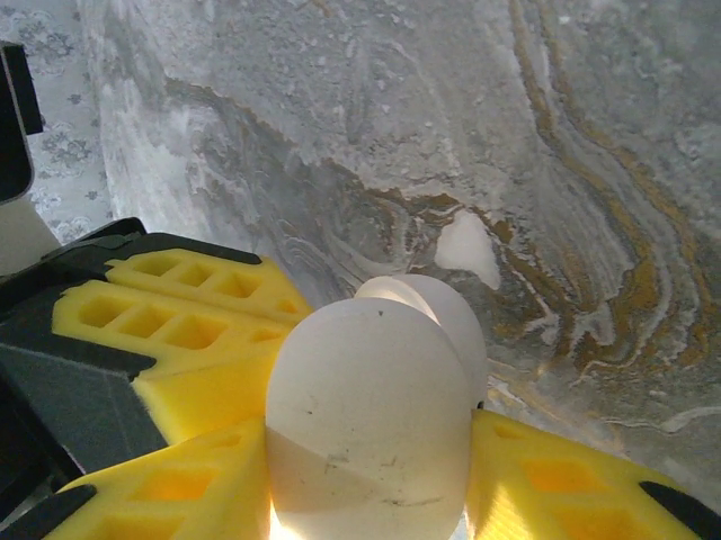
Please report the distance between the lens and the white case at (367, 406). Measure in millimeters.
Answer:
Approximately 78 mm
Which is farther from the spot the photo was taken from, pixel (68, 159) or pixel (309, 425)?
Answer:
Pixel (68, 159)
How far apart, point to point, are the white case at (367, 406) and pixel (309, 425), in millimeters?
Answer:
Approximately 12 mm
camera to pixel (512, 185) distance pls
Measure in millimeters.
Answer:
Approximately 100 mm
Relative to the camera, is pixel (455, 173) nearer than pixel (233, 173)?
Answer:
Yes
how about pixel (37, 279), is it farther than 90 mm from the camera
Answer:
Yes
